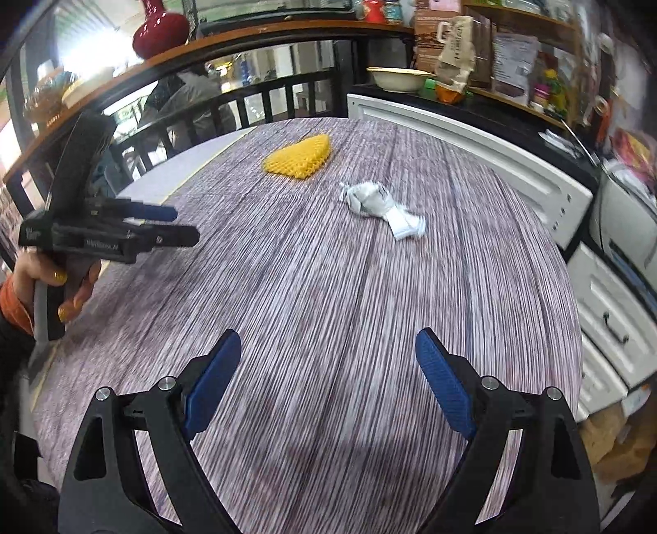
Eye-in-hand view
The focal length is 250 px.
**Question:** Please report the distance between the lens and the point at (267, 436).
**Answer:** 4.9 in.

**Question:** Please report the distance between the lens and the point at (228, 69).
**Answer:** 37.9 in.

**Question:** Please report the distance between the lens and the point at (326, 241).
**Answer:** 9.0 in.

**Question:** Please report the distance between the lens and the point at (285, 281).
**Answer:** 8.0 in.

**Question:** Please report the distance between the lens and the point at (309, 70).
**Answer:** 45.1 in.

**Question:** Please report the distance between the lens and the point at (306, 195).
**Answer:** 11.2 in.

